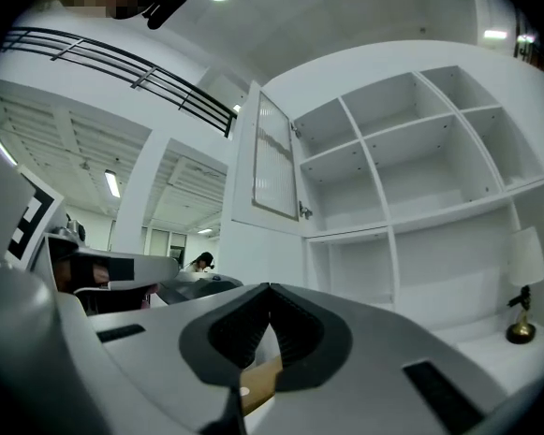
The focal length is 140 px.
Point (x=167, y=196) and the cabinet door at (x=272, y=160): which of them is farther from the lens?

Point (x=167, y=196) is the farther one.

